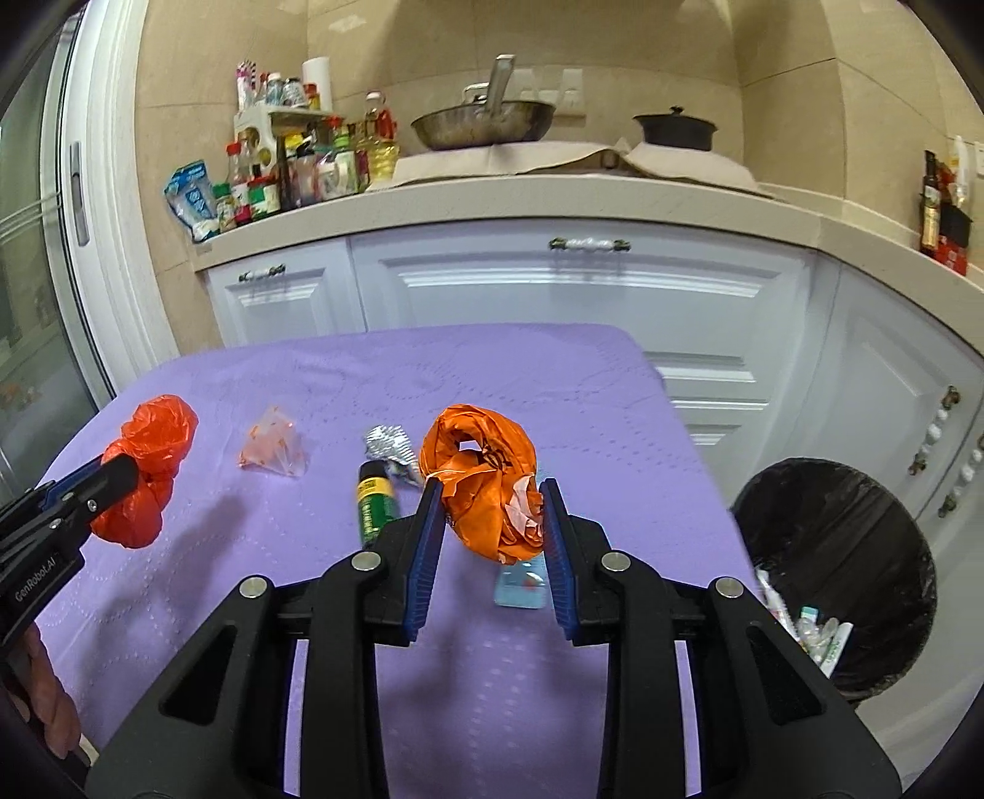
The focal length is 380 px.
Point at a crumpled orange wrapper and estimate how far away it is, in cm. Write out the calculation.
Pixel: (483, 486)
Opposite edges: (447, 408), (533, 557)
Apparent size = √((533 − 447)² + (557 − 408)²) = 172 px
True size ≈ 5.7 cm
Depth = focal length × true size ÷ apparent size = 380 × 5.7 ÷ 172 = 12.6 cm
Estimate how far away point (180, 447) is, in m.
0.149
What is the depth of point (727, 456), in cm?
68.7
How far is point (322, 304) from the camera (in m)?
0.632
